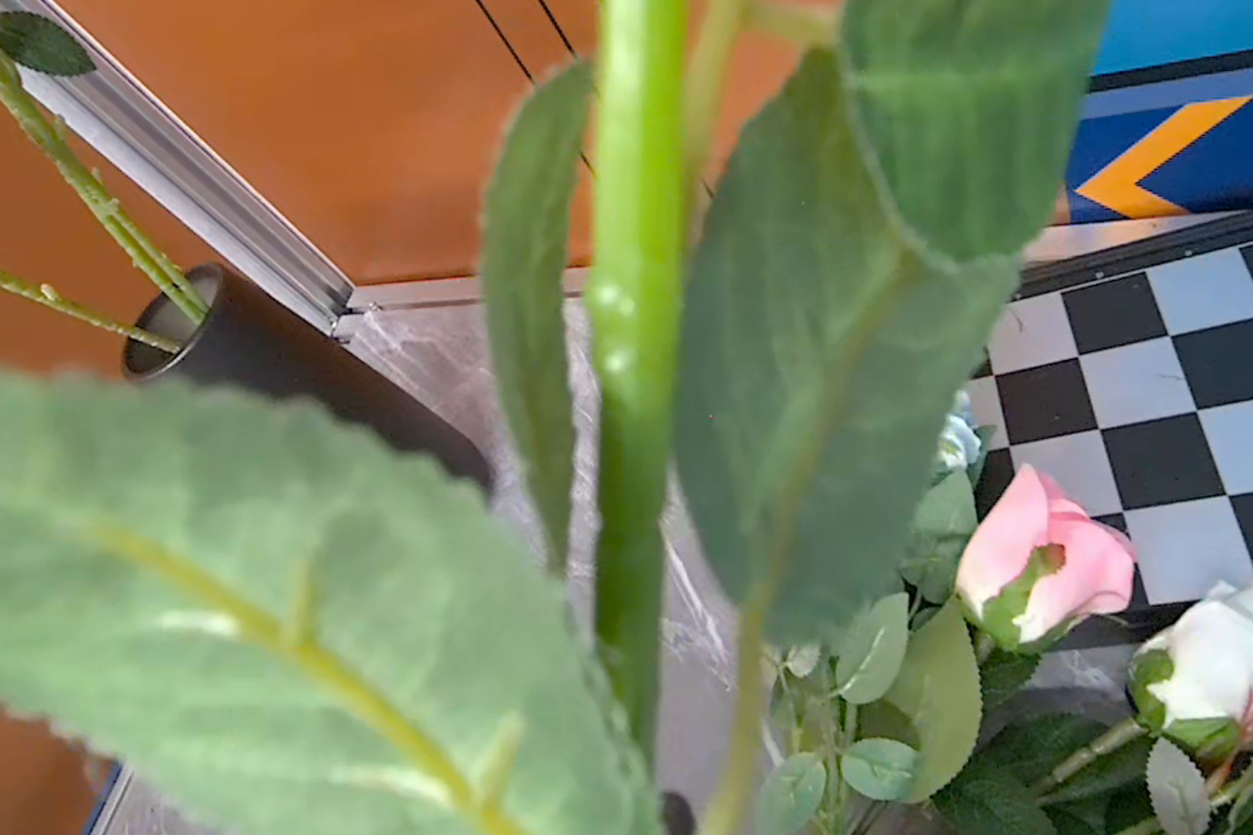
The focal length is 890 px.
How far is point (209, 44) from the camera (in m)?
0.602
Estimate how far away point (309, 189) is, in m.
0.711
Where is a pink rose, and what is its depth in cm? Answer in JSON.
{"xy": [1036, 537], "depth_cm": 31.6}
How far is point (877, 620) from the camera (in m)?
0.319
